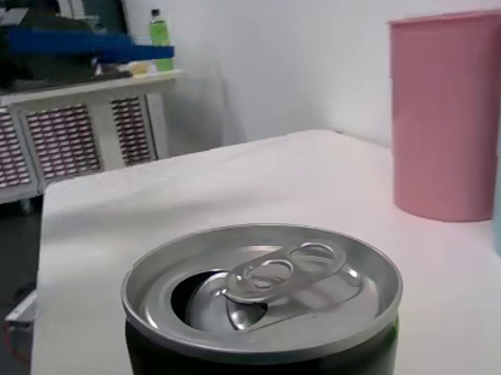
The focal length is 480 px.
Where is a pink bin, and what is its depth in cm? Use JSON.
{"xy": [446, 86], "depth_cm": 49.3}
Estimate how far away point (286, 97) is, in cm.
123.7
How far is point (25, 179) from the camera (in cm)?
329.9
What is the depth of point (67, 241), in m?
0.63
